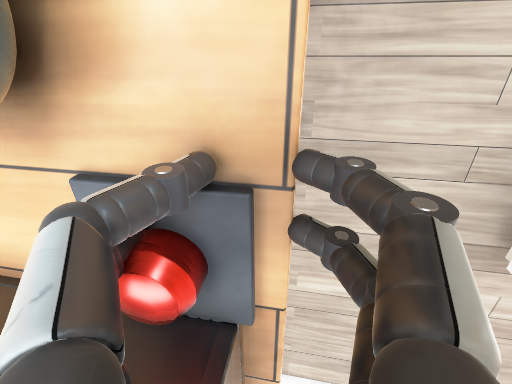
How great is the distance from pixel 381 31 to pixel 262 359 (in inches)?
34.71

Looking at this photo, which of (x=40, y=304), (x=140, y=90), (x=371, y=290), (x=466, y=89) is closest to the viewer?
(x=40, y=304)

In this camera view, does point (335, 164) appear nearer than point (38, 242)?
No

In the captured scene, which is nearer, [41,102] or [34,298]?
[34,298]

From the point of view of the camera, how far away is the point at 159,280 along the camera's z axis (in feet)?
0.405

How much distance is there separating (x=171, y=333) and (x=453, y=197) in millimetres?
1096

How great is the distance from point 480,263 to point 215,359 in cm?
130.8

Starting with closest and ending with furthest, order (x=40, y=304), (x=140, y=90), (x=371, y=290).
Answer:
(x=40, y=304)
(x=371, y=290)
(x=140, y=90)

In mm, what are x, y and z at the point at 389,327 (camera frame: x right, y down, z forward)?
(24, 24, 48)

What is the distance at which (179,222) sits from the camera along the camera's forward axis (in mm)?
140

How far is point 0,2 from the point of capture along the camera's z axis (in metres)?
0.089

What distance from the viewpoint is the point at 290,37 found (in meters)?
0.098

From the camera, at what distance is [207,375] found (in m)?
0.148

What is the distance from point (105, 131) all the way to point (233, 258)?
0.093 metres

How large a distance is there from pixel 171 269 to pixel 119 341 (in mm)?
80

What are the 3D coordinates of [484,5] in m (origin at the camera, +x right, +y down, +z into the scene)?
(0.598, -0.488, 0.691)

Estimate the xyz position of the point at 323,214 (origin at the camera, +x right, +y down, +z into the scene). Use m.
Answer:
(0.276, 0.092, 1.082)

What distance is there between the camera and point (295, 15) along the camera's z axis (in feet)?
0.311

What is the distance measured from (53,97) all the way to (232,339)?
16.6 centimetres

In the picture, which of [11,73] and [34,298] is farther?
[11,73]

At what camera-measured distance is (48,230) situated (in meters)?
0.067

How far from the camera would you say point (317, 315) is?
1.381 m

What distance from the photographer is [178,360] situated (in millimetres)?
155
